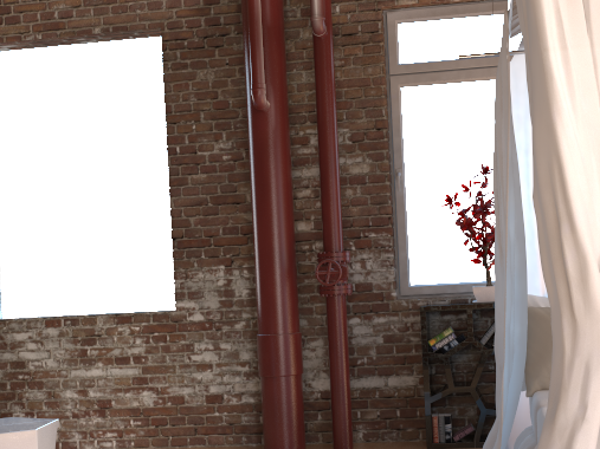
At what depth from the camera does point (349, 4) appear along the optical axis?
6.55 meters

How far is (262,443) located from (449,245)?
171 cm

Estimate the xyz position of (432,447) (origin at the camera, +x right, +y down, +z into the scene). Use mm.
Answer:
(785, 1311, 6048)

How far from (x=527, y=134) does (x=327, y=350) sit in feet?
6.81

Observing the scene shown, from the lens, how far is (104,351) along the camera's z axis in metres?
6.74

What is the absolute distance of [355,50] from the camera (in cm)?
653

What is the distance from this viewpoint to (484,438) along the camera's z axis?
6.11 m

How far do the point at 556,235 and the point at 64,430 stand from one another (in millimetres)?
4680

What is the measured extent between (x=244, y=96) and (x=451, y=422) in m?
2.41

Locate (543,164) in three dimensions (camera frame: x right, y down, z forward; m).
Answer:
(0.68, -0.16, 2.90)

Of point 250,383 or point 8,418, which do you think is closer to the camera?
point 8,418

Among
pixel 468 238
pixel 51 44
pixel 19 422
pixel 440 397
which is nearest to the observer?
pixel 19 422

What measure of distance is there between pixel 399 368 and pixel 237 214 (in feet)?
4.62

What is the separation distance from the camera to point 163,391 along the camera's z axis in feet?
21.9

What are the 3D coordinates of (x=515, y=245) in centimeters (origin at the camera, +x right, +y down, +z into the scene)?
(94, 9, 455)

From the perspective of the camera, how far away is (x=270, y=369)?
623cm

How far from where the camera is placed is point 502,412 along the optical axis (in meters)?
4.31

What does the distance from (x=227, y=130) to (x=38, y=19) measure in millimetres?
1466

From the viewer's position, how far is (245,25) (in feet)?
20.9

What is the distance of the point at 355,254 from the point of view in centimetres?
648

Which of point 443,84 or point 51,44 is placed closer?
point 443,84

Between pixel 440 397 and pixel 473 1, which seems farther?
pixel 473 1

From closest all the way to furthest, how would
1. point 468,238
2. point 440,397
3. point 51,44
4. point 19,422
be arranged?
point 19,422, point 440,397, point 468,238, point 51,44
